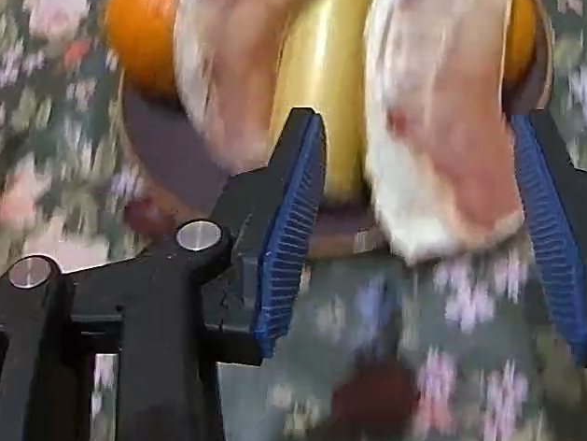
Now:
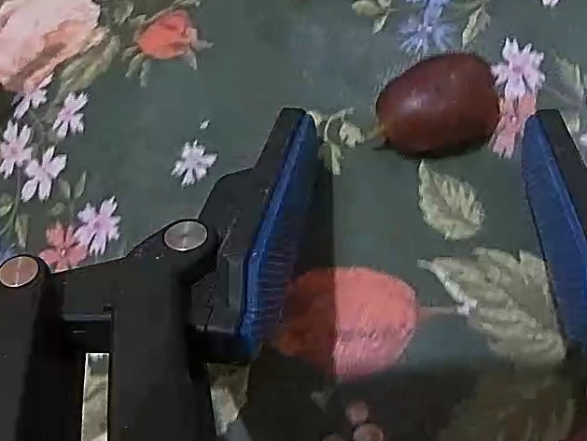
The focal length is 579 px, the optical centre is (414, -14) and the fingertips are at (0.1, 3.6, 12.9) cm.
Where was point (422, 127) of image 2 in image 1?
[363, 417]
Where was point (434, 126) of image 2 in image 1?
[372, 416]
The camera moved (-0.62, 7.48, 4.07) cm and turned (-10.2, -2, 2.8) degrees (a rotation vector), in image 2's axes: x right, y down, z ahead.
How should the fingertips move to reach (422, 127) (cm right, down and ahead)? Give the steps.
Match in image 1: (363, 417)
Lens distortion: too large to triangulate
Depth by eye: about 12.0 cm
Right of the camera = (x - centre x) * depth / focal length = (422 - 414) * 12.0 / 579 = 0.2 cm
Down from the camera = (y - centre y) * depth / focal length = (127 - (-14)) * 12.0 / 579 = 2.9 cm
From the fingertips = (right, down, depth) - fingertips = (0.2, 2.9, 12.0) - (0.1, 3.6, 12.9) = (0.1, -0.7, -0.9) cm
Would the fingertips close on that exact spot? yes
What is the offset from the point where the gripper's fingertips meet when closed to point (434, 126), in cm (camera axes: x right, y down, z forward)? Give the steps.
Match in image 1: (372, 416)
Lens distortion: too large to triangulate
Depth by eye: about 12.0 cm
Right of the camera = (x - centre x) * depth / focal length = (434 - 414) * 12.0 / 579 = 0.4 cm
Down from the camera = (y - centre y) * depth / focal length = (126 - (-14)) * 12.0 / 579 = 2.9 cm
From the fingertips = (right, down, depth) - fingertips = (0.4, 2.9, 12.0) - (0.1, 3.6, 12.9) = (0.3, -0.7, -0.9) cm
Would the fingertips close on that exact spot? yes
